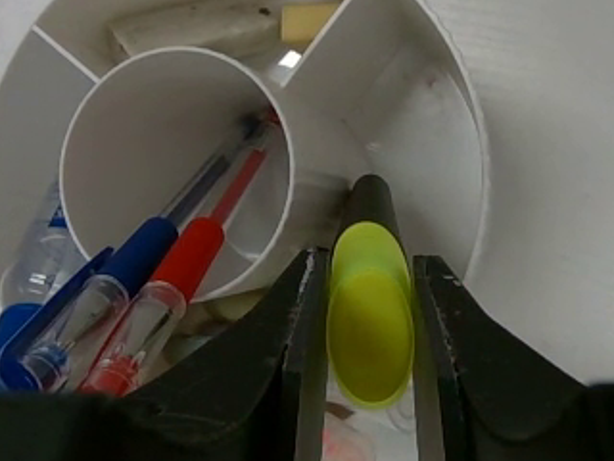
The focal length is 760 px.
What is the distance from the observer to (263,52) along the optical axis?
0.910ft

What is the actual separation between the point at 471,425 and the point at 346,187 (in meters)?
0.145

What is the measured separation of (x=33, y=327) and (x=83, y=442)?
0.138 meters

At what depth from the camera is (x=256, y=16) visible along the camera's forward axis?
0.858ft

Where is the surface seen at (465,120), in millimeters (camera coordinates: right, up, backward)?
(59, 41, -277)

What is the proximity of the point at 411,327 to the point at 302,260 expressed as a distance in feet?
0.083

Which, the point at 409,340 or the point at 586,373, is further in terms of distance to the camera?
the point at 586,373

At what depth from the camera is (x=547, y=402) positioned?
0.245 feet

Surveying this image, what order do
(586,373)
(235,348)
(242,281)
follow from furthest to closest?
(586,373) > (242,281) > (235,348)

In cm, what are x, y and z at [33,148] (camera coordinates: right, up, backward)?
(-8.2, 2.5, -23.3)

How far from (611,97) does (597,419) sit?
259 mm

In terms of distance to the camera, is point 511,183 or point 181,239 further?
point 511,183

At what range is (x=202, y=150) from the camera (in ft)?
0.727

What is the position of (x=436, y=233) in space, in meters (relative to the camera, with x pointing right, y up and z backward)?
(0.048, -0.001, -0.280)

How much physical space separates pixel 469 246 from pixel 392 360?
15.7 centimetres

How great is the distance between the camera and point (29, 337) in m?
0.163

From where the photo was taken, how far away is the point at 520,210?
0.902 ft

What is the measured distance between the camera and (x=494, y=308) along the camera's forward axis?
27.8cm

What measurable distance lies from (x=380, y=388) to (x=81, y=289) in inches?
3.09

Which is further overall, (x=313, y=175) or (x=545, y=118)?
(x=545, y=118)

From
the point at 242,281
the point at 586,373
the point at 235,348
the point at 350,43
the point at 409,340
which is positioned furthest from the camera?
the point at 586,373

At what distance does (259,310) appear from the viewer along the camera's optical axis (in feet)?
0.366

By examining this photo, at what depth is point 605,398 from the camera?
0.034 meters
